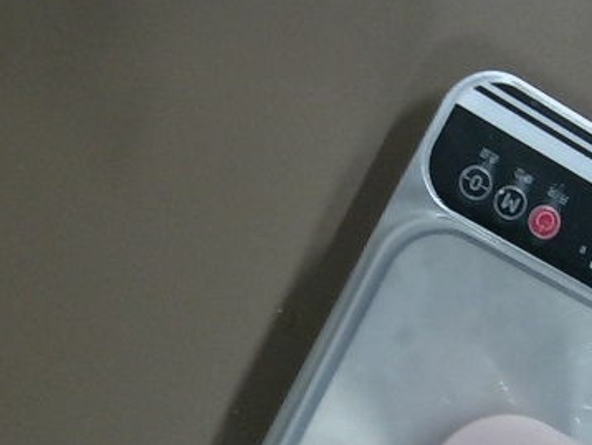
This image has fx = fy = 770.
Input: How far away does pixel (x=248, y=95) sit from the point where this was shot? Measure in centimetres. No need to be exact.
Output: Looks like 28 centimetres.
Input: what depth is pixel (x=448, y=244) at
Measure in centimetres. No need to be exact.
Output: About 25 centimetres.
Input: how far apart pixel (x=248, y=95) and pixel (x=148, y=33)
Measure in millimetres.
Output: About 39 millimetres.
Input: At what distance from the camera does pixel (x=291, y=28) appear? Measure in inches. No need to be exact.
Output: Roughly 11 inches.
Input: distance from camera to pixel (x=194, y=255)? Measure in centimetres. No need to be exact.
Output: Close to 28 centimetres.
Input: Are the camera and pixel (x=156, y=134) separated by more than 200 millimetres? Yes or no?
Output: yes
